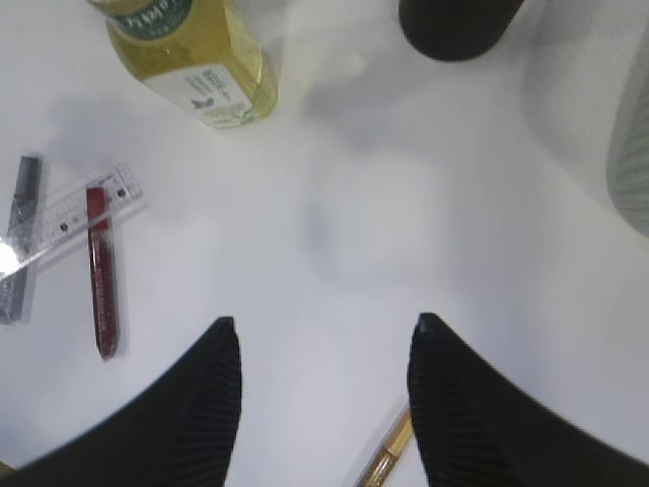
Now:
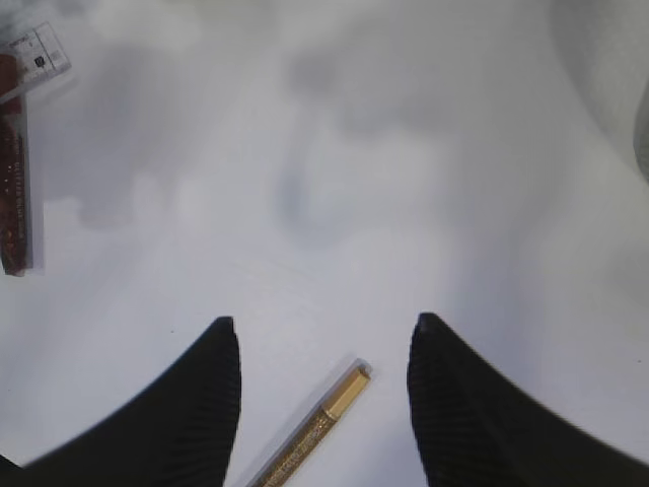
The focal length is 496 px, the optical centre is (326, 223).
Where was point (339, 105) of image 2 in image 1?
[365, 190]
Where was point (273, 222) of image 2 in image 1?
[323, 291]
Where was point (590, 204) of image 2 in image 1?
[585, 244]
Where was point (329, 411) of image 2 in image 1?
[390, 449]
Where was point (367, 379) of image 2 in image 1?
hidden
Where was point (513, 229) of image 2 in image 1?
[524, 273]
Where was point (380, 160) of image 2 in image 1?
[405, 229]
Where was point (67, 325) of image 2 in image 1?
hidden
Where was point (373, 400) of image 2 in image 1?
hidden
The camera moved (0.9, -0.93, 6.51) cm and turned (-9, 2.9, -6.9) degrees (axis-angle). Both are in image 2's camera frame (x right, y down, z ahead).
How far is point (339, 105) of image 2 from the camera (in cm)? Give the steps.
Same point in image 1: (365, 190)
Lens distortion: small
Without the rotation = (365, 190) rotated by (9, -2.9, 6.9) degrees = (349, 114)
Parallax in x = 349 − 339 = 10 px
Pixels from centre = 349 − 326 = 23 px
Depth = (focal length × move right − pixels from centre × move ahead) ÷ parallax = (496 × 0.9 − 23 × 6.51) ÷ 10 = (446.4 − 149.73) ÷ 10 = 296.67 ÷ 10 = 29.7 cm
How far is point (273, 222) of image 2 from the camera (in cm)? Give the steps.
Same point in image 1: (323, 291)
Lens distortion: small
Without the rotation = (323, 291) rotated by (9, -2.9, 6.9) degrees = (295, 211)
Parallax in x = 295 − 273 = 22 px
Pixels from centre = 295 − 326 = -31 px
Depth = (focal length × move right − pixels from centre × move ahead) ÷ parallax = (496 × 0.9 − (-31) × 6.51) ÷ 22 = (446.4 − (-201.81)) ÷ 22 = 648.21 ÷ 22 = 29.5 cm
